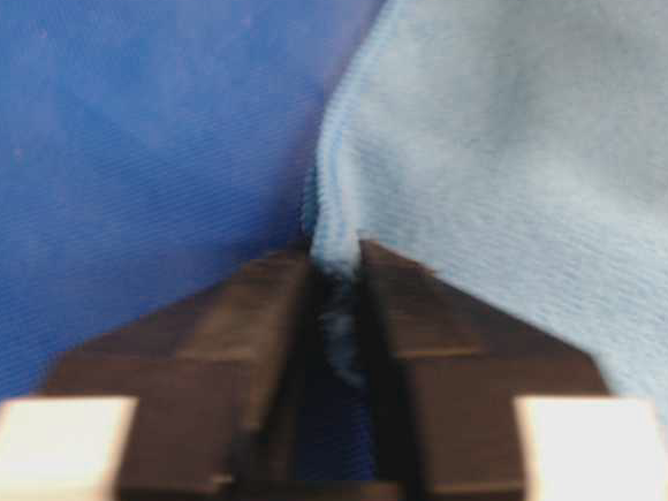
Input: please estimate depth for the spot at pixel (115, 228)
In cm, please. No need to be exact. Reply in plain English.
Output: Around 16 centimetres.
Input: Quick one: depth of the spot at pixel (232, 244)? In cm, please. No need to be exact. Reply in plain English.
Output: It's roughly 16 centimetres from the lens.
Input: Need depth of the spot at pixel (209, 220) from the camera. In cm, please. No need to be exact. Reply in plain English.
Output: 16 centimetres or so.
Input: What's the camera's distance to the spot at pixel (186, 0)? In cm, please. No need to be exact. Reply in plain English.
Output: Around 18 centimetres.
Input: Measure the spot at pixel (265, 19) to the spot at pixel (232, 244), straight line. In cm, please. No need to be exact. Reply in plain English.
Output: Estimated: 6 centimetres.
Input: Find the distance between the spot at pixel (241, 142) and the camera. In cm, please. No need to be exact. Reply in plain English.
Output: Roughly 17 centimetres from the viewpoint.
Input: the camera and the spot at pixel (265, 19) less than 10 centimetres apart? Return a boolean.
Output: false
